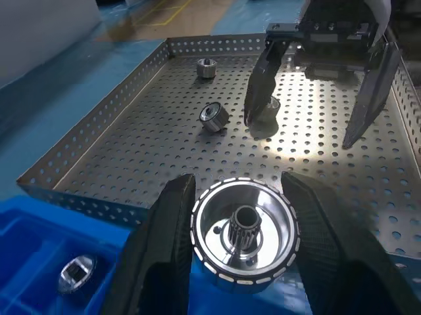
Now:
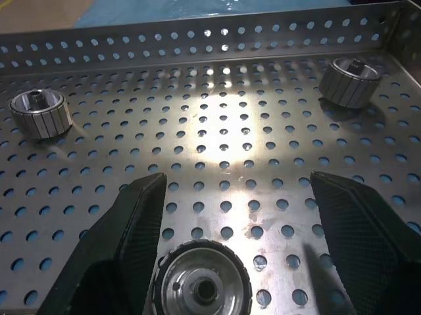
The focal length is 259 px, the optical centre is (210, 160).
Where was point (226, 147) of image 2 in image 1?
[282, 85]
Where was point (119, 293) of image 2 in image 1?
on the gripper
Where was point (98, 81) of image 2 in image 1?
[225, 60]
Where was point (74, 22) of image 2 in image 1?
[208, 32]
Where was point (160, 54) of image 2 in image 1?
[257, 48]
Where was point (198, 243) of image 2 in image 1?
on the gripper
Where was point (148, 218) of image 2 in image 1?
on the gripper
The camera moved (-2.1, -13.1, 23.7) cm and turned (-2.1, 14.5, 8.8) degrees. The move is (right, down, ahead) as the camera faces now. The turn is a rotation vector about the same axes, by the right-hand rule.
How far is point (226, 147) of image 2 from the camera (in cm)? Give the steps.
In image 1: (282, 85)
Lens distortion: small
With the camera's turn undone = (282, 85) rotated by (2.1, -14.5, -8.8) degrees = (203, 72)
Parallax in y = 72 − 147 = -75 px
Pixels from centre = 72 − 160 = -88 px
Depth = (focal length × move down − pixels from centre × move ahead) ÷ parallax = (259 × (-13.1) − (-88) × 23.7) ÷ (-75) = (-3392.9 − (-2085.6)) ÷ (-75) = -1307.3 ÷ (-75) = 17.4 cm
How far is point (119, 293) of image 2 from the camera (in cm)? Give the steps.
In image 1: it moves with the camera, so can't triangulate
Depth ≈ 6.3 cm
